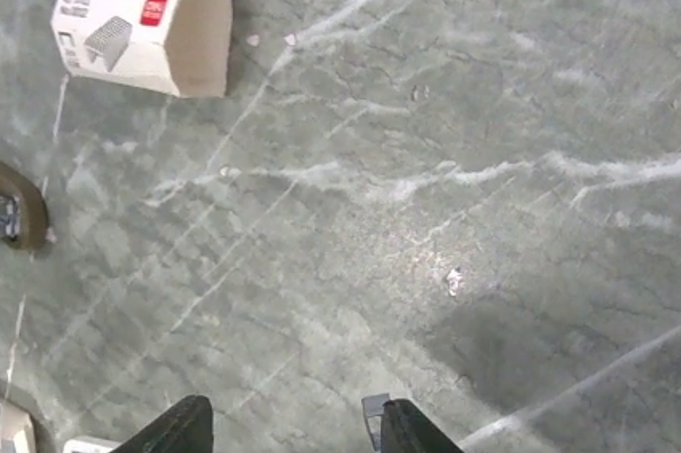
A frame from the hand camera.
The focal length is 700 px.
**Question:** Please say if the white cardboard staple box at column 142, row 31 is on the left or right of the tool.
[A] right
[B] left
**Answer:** [B] left

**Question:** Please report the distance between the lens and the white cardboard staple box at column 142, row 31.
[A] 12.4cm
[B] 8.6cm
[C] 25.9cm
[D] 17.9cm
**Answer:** [D] 17.9cm

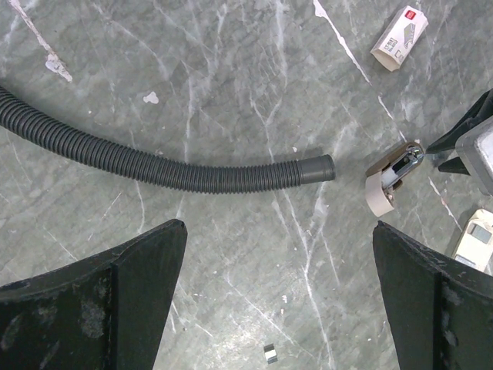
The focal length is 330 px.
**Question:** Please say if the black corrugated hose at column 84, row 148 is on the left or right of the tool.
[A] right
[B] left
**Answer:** [B] left

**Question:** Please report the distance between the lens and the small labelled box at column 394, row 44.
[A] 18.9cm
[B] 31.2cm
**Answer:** [B] 31.2cm

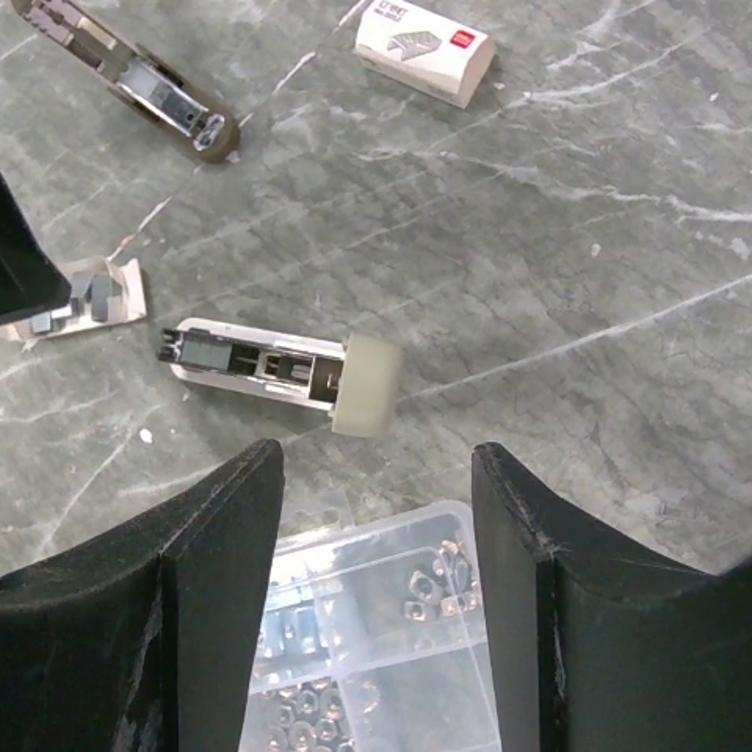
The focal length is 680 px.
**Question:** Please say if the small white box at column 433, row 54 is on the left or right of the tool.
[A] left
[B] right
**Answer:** [B] right

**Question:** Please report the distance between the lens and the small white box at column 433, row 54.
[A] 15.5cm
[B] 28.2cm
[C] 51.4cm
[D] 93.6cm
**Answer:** [B] 28.2cm

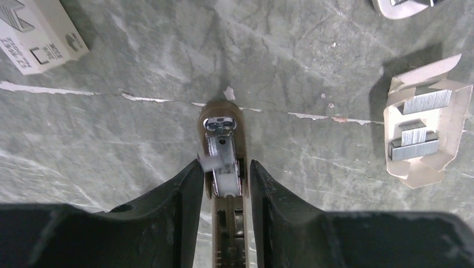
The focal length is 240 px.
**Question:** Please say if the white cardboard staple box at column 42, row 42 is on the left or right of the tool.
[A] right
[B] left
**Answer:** [B] left

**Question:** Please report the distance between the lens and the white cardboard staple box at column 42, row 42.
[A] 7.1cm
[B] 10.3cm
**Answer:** [B] 10.3cm

